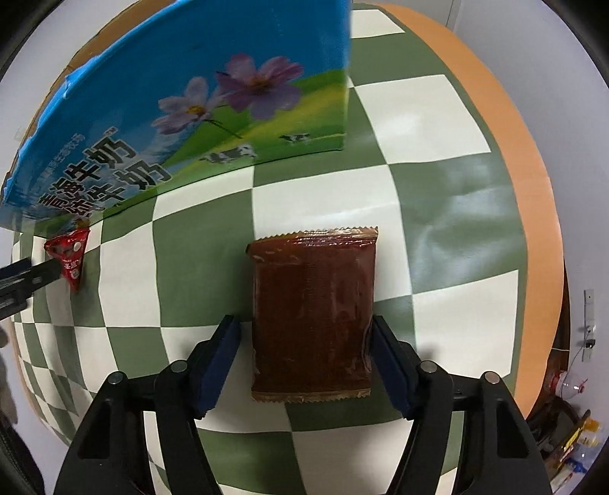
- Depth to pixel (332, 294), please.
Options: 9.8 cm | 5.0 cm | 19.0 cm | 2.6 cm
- 9.8 cm
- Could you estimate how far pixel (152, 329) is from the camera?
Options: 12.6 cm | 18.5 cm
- 12.6 cm
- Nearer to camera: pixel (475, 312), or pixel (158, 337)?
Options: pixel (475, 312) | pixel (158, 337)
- pixel (475, 312)
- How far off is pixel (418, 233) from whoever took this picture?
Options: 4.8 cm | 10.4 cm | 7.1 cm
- 10.4 cm
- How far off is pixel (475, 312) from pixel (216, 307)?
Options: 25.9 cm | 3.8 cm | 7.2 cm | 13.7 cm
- 13.7 cm
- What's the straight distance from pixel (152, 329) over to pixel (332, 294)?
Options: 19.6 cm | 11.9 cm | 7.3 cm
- 11.9 cm
